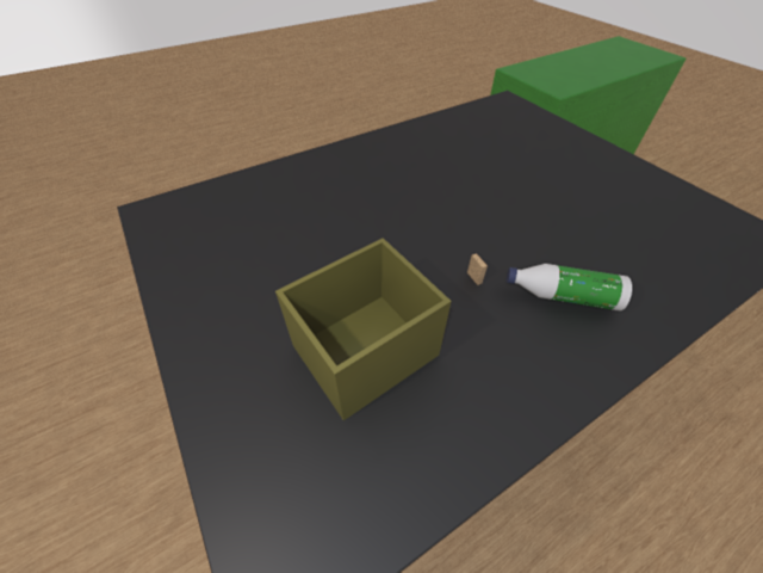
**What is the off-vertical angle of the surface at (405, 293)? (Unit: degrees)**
0 degrees

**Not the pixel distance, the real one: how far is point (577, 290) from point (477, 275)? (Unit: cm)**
17.7 cm

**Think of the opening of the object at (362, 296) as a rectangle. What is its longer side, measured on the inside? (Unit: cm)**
17.7 cm

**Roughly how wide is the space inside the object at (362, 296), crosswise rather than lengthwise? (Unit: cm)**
14.8 cm

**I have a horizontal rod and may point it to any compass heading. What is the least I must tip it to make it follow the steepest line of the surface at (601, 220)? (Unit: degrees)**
0 degrees

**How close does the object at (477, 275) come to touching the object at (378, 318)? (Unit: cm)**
16.7 cm

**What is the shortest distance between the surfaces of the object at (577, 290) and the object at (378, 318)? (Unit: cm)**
19.6 cm

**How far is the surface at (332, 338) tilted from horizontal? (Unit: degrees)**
0 degrees

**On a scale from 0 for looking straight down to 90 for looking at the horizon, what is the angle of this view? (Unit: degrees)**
41 degrees

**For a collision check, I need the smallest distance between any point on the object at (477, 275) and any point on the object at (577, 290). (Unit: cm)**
4.3 cm

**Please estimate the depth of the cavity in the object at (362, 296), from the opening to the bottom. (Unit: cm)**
13.9 cm

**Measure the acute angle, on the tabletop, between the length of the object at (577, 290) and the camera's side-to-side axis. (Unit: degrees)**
13 degrees

